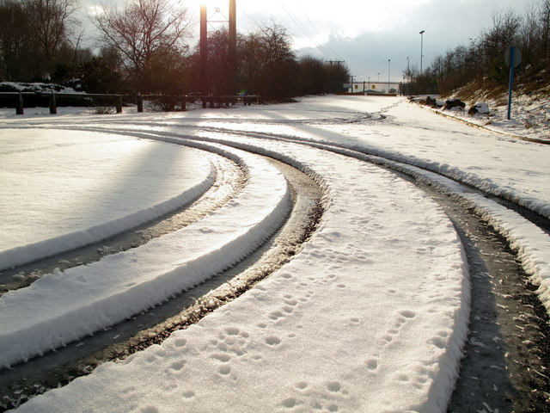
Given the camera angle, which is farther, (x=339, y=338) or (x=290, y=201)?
(x=290, y=201)

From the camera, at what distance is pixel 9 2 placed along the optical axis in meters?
29.7

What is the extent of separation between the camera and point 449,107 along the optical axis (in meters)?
21.0

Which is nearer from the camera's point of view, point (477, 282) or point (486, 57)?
point (477, 282)

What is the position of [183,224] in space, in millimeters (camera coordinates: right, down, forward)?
(-758, 146, 3537)

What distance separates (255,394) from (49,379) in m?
0.82

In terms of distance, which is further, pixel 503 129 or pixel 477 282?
pixel 503 129

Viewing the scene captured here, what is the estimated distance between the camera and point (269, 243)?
10.6ft

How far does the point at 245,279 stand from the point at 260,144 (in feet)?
18.7

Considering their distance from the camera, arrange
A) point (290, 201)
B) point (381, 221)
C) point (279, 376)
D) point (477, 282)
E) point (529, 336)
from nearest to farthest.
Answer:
1. point (279, 376)
2. point (529, 336)
3. point (477, 282)
4. point (381, 221)
5. point (290, 201)

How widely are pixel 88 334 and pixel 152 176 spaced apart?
3.20 m

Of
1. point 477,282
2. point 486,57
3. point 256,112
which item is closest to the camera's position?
point 477,282

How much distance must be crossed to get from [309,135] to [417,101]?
29301 millimetres

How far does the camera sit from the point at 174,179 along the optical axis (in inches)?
194

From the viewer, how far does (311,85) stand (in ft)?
162

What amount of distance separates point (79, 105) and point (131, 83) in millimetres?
9355

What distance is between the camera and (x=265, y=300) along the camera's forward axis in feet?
7.48

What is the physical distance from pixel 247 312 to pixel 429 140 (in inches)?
325

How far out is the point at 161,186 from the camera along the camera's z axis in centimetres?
456

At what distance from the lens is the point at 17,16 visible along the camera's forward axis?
97.8 ft

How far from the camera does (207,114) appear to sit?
17031 millimetres

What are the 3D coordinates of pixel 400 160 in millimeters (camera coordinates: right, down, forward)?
(2009, -739, 6863)

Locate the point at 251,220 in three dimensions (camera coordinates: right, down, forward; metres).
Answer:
(-0.20, 0.12, 3.54)
